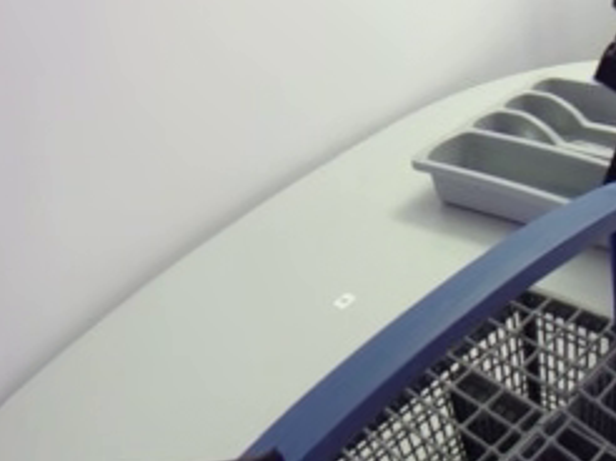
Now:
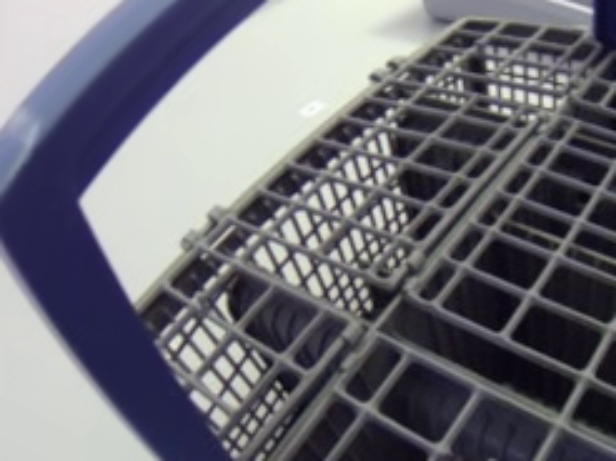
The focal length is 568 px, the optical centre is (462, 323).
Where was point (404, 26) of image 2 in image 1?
[419, 210]
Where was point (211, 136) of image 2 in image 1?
[258, 322]
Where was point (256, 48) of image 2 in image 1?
[290, 230]
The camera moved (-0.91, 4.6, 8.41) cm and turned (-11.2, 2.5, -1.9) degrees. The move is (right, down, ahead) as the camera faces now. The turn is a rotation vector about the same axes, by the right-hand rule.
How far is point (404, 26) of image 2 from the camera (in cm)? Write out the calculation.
Same point in image 1: (419, 210)
Lens distortion: too large to triangulate
Estimated depth ≈ 49.6 cm
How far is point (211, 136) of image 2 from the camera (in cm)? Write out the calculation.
Same point in image 1: (258, 322)
Lens distortion: too large to triangulate
Estimated depth ≈ 41.9 cm
